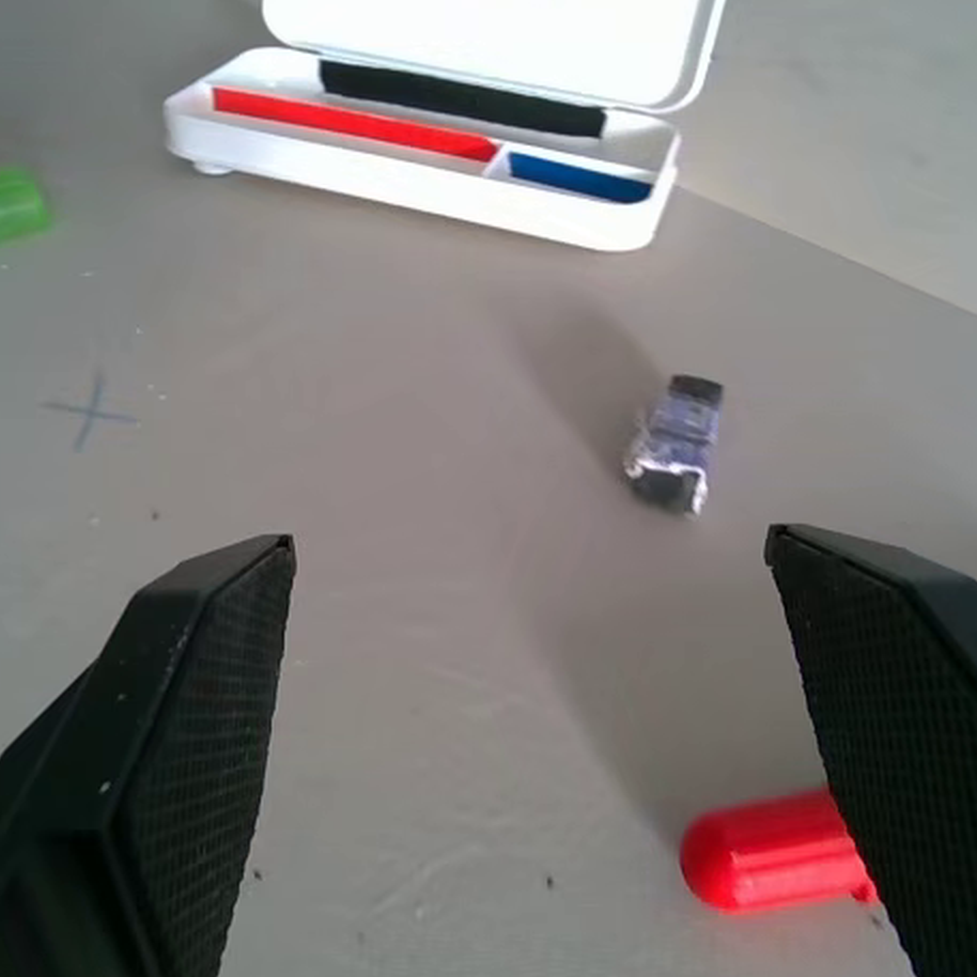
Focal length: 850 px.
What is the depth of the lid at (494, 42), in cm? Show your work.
Physical size ≈ 18.0 cm
Opposite edges: (287, 42), (710, 42)
Size in the image = 710 − 287 = 423 px
Distance = focal length × physical size ÷ size in the image = 850 × 18.0 ÷ 423 = 36.2 cm
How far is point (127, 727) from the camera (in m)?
0.063
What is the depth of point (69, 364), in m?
0.274
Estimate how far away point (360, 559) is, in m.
0.227
